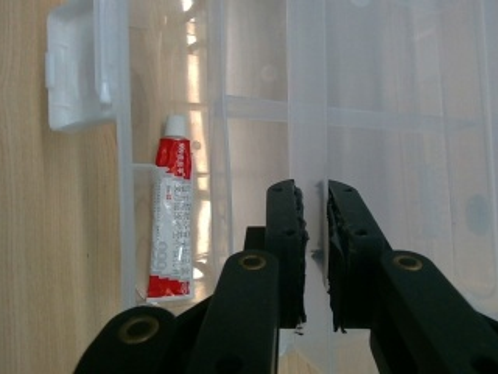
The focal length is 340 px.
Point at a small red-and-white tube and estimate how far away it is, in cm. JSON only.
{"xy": [170, 217], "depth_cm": 24.1}
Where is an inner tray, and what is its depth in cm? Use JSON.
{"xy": [304, 117], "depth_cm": 13.1}
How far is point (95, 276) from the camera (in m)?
0.231
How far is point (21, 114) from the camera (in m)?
0.220
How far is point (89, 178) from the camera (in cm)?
23.5
